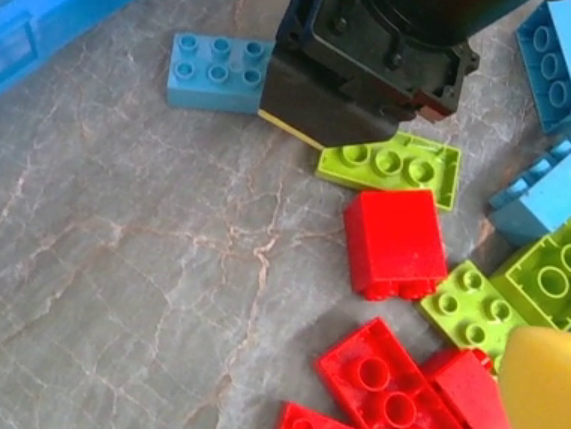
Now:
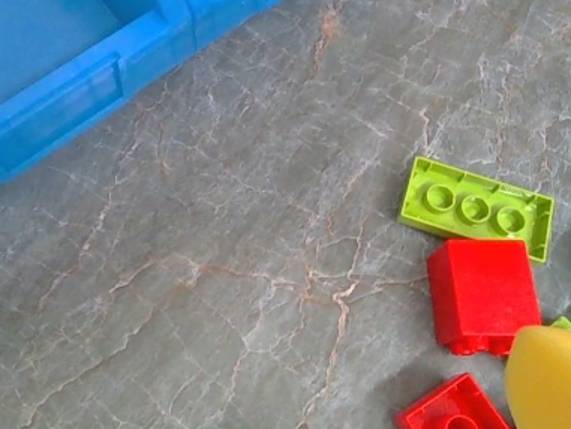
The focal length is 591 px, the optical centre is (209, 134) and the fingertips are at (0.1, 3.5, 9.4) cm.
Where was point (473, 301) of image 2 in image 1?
[384, 249]
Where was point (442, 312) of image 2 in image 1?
[357, 261]
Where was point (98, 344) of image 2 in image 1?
[20, 309]
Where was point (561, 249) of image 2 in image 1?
[467, 197]
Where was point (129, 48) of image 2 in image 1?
[41, 8]
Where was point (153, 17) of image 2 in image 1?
out of view
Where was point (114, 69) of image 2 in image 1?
[26, 30]
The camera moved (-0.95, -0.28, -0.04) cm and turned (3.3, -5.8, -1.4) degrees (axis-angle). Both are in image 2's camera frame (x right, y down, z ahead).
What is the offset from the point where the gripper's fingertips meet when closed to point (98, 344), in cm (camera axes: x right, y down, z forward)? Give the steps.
Match in image 1: (20, 309)
Lens distortion: small
Without the rotation = (20, 309) rotated by (-3.3, 5.8, 1.4) degrees = (77, 337)
Parallax in x = 77 - 98 = -21 px
Pixels from centre = 77 - 209 = -132 px
Depth = (focal length × move right - pixels from centre × move ahead) / parallax = (591 × (-0.95) - (-132) × (-0.04)) / (-21) = (-561.45 - 5.28) / (-21) = -566.73 / (-21) = 27.0 cm
Right of the camera = (x - centre x) × depth / focal length = (98 - 209) × 27.0 / 591 = -5.1 cm
Down from the camera = (y - centre y) × depth / focal length = (344 - 134) × 27.0 / 591 = 9.6 cm
From the fingertips = (right, down, depth) - fingertips = (-5.1, 9.6, 27.0) - (0.1, 3.5, 9.4) = (-5.2, 6.1, 17.6) cm
Between the fingers? no
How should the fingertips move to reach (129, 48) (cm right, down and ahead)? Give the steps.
Match in image 1: (41, 8)
Lens distortion: small
Without the rotation = (41, 8) rotated by (-3.3, 5.8, 1.4) degrees = (108, 42)
Parallax in x = 108 - 129 = -21 px
Pixels from centre = 108 - 209 = -101 px
Depth = (focal length × move right - pixels from centre × move ahead) / parallax = (591 × (-0.95) - (-101) × (-0.04)) / (-21) = (-561.45 - 4.04) / (-21) = -565.49 / (-21) = 26.9 cm
Right of the camera = (x - centre x) × depth / focal length = (129 - 209) × 26.9 / 591 = -3.6 cm
Down from the camera = (y - centre y) × depth / focal length = (48 - 134) × 26.9 / 591 = -3.9 cm
From the fingertips = (right, down, depth) - fingertips = (-3.6, -3.9, 26.9) - (0.1, 3.5, 9.4) = (-3.7, -7.4, 17.5) cm
Between the fingers? no
